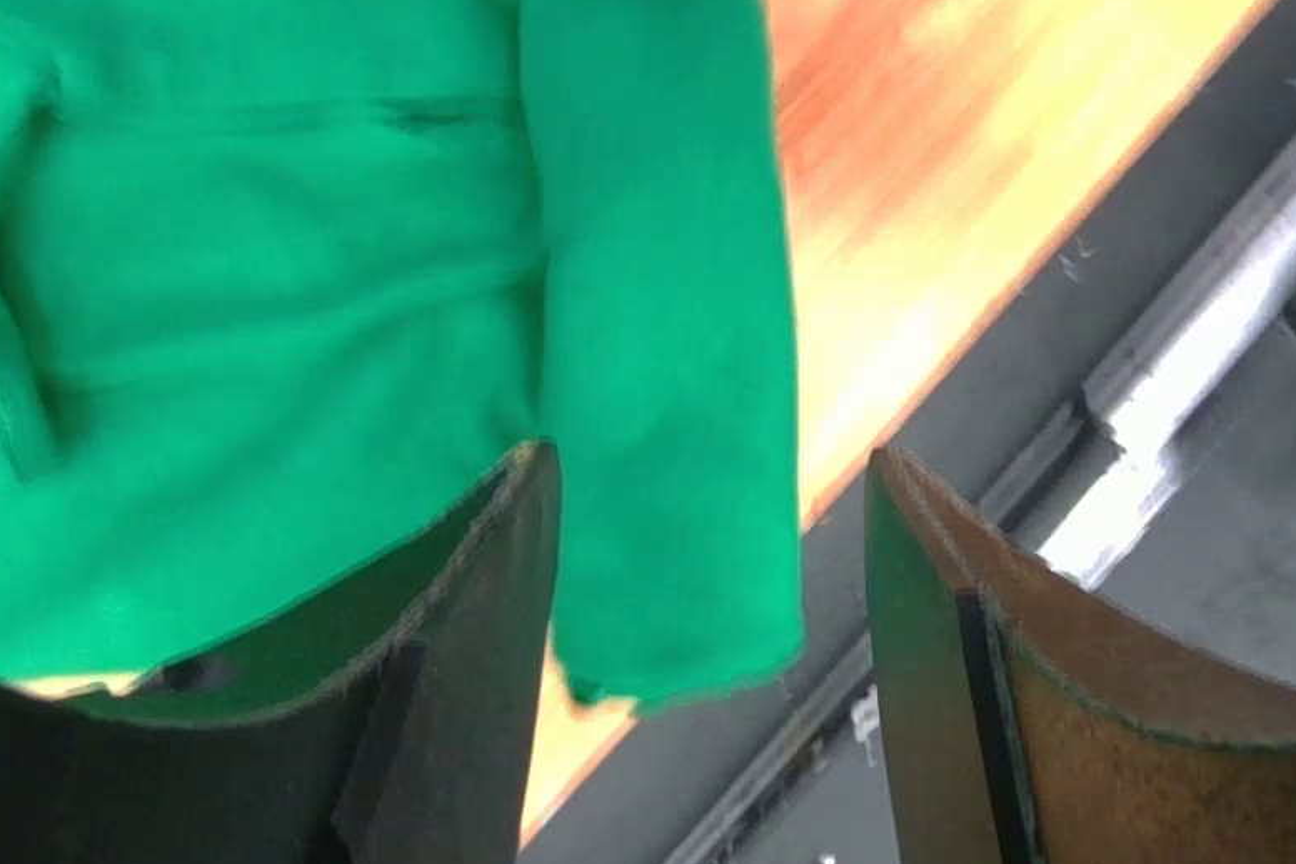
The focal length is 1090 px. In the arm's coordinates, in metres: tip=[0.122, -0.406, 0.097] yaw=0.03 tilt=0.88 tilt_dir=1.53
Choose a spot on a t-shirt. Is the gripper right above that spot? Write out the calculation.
T-shirt: at (666, 354)
Going straight down, the gripper lands at: (692, 439)
Error right in the image ~ -0.005 m
Error up in the image ~ 0.015 m
Image right, in the arm's axes = (cos(yaw), sin(yaw)) = (cos(0.03), sin(0.03)) = (1.000, 0.030)
Image up, in the arm's axes = (-sin(yaw), cos(yaw)) = (-0.030, 1.000)
Move = error right * image right + error up * image up = -0.005 * (1.000, 0.030) + 0.015 * (-0.030, 1.000) = (-0.005, 0.015) m
New position = tip + move = (0.122, -0.406) + (-0.005, 0.015) = (0.117, -0.391) m
Length of the move = sqrt((-0.005)**2 + 0.015**2) = 0.016 m
Lined up (within 0.02 m)? 0.016 < 0.02, so yes
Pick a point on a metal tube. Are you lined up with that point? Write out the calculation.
Metal tube: at (1265, 279)
Going straight down, the gripper lands at: (692, 439)
Error right in the image ~ 0.138 m
Error up in the image ~ 0.033 m
Image right, in the arm's axes = (cos(yaw), sin(yaw)) = (cos(0.03), sin(0.03)) = (1.000, 0.030)
Image up, in the arm's axes = (-sin(yaw), cos(yaw)) = (-0.030, 1.000)
Move = error right * image right + error up * image up = 0.138 * (1.000, 0.030) + 0.033 * (-0.030, 1.000) = (0.137, 0.037) m
New position = tip + move = (0.122, -0.406) + (0.137, 0.037) = (0.259, -0.369) m
Length of the move = sqrt(0.137**2 + 0.037**2) = 0.142 m
Lined up (within 0.02 m)? 0.142 >= 0.02, so no
